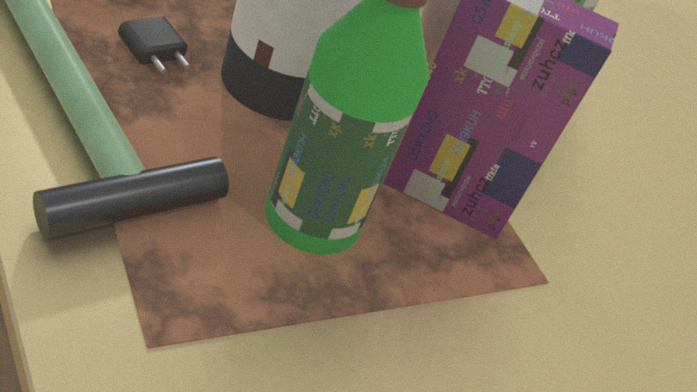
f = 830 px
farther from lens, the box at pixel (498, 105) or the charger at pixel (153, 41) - the charger
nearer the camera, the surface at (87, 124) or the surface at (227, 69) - the surface at (87, 124)
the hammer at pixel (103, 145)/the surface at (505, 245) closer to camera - the hammer at pixel (103, 145)
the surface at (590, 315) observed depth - 553 millimetres
